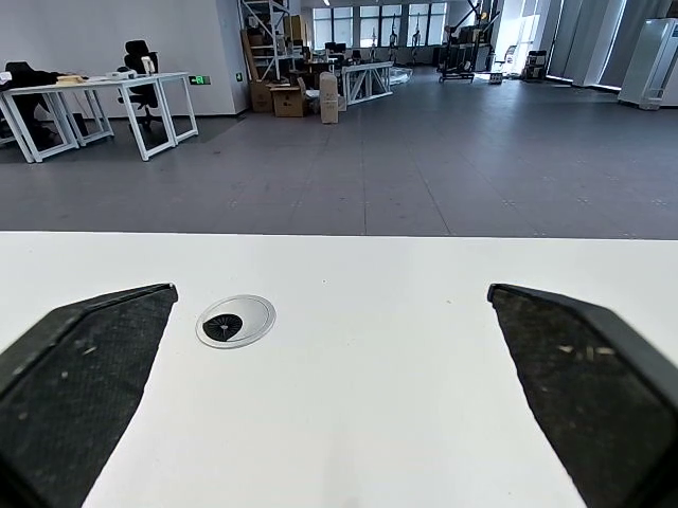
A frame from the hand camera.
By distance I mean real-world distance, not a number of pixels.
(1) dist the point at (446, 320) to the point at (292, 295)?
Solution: 14.3 centimetres
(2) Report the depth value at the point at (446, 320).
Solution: 28.1 centimetres
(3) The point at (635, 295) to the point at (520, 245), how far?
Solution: 11.2 centimetres
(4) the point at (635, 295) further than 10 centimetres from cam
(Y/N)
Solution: Y
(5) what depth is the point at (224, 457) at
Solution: 19.9 centimetres
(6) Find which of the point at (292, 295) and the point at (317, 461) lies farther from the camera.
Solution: The point at (292, 295)
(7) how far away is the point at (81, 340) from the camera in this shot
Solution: 6.4 centimetres
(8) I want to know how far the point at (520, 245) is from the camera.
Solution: 37.4 centimetres
